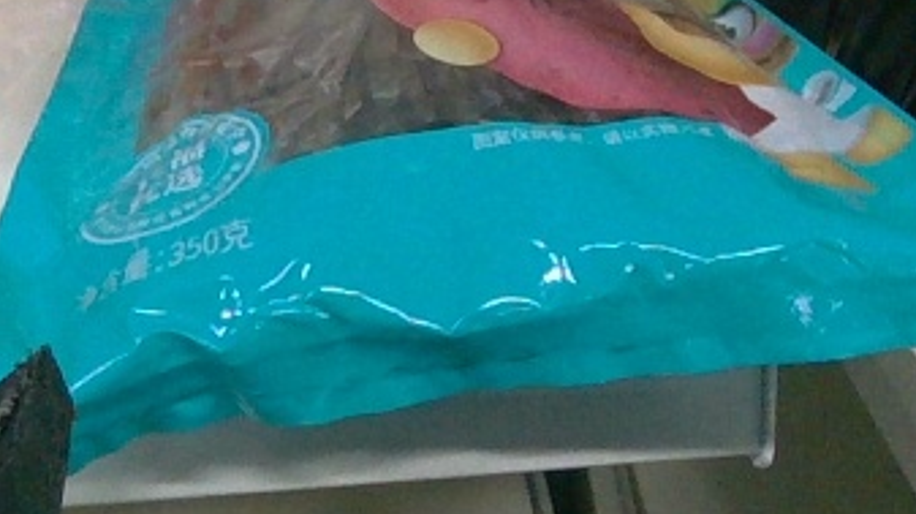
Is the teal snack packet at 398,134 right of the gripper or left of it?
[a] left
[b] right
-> a
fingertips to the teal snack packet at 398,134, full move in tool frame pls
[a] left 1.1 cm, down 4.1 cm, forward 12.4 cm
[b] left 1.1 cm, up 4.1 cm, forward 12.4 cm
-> a
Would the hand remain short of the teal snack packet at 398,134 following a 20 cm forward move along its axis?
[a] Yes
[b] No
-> b
